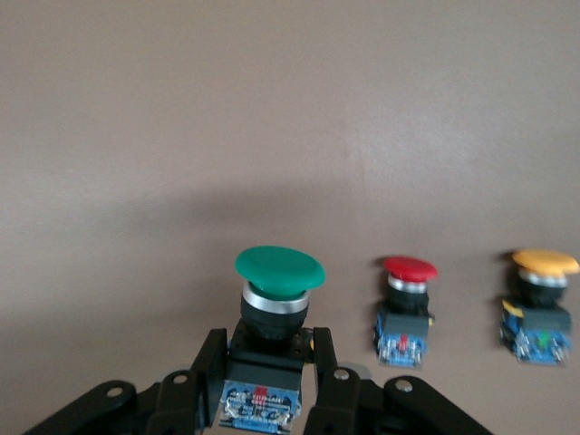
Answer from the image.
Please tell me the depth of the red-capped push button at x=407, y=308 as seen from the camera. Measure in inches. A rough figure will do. 10
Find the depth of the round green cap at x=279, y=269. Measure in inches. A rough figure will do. 6
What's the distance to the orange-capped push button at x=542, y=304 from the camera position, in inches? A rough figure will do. 10
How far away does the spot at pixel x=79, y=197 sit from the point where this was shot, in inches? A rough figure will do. 12
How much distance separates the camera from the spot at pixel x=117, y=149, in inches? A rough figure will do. 11
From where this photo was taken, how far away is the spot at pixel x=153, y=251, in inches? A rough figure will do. 12
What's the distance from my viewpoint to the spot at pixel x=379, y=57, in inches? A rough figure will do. 10
